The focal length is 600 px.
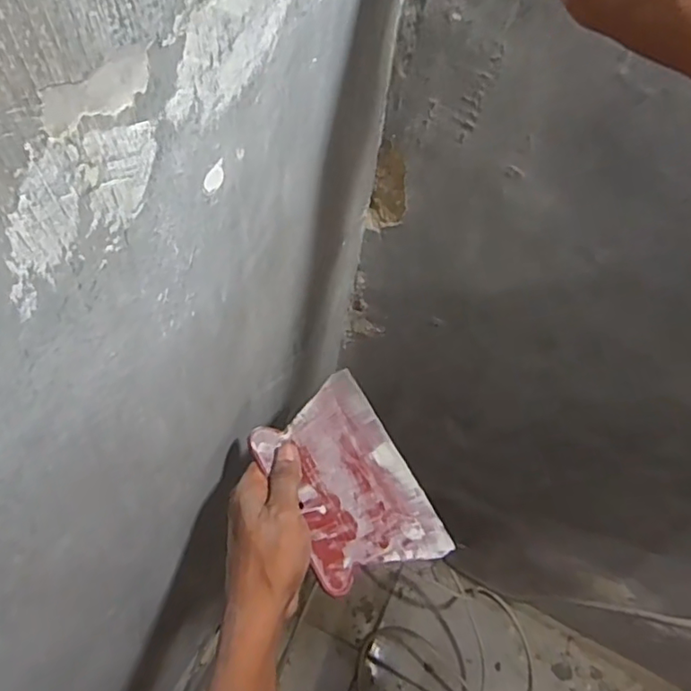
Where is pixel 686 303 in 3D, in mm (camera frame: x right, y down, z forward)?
(279, -35, 509)

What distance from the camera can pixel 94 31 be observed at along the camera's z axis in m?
0.15

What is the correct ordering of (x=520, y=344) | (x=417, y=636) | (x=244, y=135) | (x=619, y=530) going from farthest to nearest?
(x=417, y=636), (x=619, y=530), (x=520, y=344), (x=244, y=135)

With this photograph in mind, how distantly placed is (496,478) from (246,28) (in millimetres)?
824

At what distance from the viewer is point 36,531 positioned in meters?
0.25

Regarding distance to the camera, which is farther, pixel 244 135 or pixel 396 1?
pixel 396 1

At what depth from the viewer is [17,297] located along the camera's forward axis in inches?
6.80

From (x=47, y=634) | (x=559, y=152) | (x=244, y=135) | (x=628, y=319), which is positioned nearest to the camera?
(x=244, y=135)

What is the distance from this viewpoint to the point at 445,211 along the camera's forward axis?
547 mm

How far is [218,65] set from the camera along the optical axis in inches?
8.65

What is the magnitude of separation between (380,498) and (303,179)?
267mm

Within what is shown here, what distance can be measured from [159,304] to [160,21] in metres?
0.12

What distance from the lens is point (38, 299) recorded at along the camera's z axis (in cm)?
18.2

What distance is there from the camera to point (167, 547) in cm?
47.5

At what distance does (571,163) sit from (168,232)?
0.33 m

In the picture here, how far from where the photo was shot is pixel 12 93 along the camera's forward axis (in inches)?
5.43

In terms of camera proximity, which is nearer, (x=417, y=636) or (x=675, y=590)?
(x=675, y=590)

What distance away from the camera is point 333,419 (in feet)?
1.69

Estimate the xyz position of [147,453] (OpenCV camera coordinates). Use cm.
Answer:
(-11.1, 6.0, 33.0)

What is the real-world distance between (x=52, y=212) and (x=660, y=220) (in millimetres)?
433

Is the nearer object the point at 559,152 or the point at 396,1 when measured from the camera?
the point at 396,1

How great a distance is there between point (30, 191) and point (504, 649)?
4.920 ft

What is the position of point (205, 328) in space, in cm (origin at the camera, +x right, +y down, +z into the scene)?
(-8.0, -1.0, 33.4)
